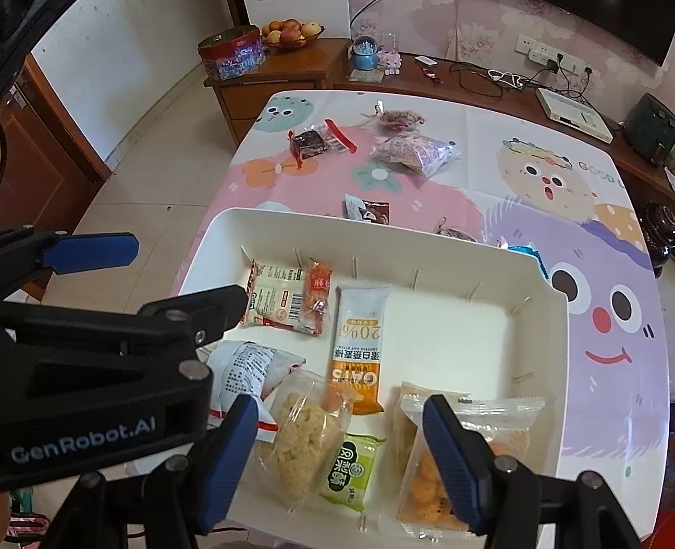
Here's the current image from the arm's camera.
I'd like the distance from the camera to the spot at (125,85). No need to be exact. Somewhere near 150 cm.
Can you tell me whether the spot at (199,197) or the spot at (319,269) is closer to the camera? The spot at (319,269) is closer.
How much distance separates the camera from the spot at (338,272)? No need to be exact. Roughly 32 cm.
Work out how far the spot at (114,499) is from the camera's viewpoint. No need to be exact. The camera is 5 cm from the spot at (114,499).
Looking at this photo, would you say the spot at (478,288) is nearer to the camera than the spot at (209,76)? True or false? True
